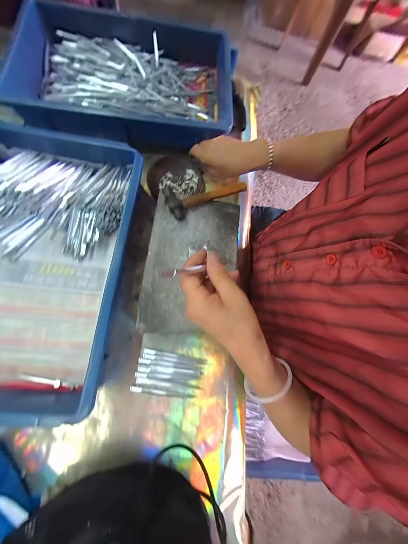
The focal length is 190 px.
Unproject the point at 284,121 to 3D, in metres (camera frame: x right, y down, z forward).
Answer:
(0.540, -1.006, 1.254)

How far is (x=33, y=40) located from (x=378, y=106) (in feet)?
2.352

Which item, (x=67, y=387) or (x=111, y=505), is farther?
(x=67, y=387)

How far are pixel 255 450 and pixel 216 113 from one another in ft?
2.887

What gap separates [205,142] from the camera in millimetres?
368

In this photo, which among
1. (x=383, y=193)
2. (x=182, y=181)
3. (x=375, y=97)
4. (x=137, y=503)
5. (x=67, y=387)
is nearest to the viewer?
(x=383, y=193)

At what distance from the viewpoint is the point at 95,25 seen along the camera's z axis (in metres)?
0.450

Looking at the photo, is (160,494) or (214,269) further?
(160,494)

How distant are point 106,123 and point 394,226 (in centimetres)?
48.8

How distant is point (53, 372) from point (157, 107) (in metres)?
0.568

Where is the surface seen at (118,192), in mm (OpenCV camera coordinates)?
(-147, -137, 324)

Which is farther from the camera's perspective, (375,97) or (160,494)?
(375,97)

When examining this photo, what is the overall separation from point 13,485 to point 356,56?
2.559m

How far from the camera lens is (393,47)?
1428mm

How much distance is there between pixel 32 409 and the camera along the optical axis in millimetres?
233

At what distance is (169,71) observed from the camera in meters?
0.461

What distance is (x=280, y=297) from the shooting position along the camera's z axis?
26.5 cm

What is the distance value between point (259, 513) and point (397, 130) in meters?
1.208

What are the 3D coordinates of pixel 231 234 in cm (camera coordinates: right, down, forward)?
(4.9, -6.7, 33.4)

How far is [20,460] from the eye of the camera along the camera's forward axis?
27.3 centimetres

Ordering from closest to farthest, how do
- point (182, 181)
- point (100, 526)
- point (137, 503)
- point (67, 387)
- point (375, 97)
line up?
point (100, 526), point (137, 503), point (67, 387), point (182, 181), point (375, 97)

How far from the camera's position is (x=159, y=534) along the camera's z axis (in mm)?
213

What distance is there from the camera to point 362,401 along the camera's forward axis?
18.4cm
